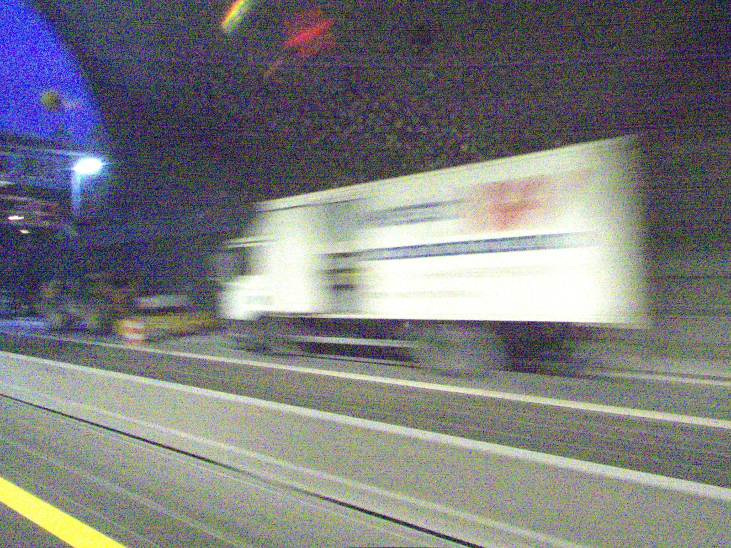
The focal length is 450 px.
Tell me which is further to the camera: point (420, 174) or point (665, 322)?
point (665, 322)

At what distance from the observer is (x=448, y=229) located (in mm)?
6759

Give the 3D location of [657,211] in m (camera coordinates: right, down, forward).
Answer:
(5.50, -1.13, 8.16)

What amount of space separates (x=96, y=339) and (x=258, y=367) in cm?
696

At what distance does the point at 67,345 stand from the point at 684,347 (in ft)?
44.9

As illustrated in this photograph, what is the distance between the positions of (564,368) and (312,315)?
182 inches

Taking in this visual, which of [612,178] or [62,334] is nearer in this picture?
[612,178]

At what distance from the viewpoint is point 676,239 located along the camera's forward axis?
8030 mm

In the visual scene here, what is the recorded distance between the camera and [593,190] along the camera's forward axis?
5591 millimetres

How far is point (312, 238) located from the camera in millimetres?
8278

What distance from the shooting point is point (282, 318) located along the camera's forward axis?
9397mm

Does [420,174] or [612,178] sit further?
[420,174]

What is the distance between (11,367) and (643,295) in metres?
10.4

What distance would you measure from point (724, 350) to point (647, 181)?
315 centimetres

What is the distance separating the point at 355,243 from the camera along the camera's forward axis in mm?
7806

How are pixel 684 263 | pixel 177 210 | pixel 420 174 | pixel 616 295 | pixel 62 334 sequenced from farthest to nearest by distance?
pixel 177 210 → pixel 62 334 → pixel 684 263 → pixel 420 174 → pixel 616 295

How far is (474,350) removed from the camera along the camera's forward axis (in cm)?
668

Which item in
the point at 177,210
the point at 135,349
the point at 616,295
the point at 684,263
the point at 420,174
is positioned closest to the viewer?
the point at 616,295

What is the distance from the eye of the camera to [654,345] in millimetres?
7972

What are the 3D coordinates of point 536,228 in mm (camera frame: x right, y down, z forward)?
(2340, -602, 5999)

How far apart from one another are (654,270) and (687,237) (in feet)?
2.59

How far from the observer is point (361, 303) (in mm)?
7813

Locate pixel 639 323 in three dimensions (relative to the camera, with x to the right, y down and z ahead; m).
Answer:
(5.21, 0.90, 8.20)
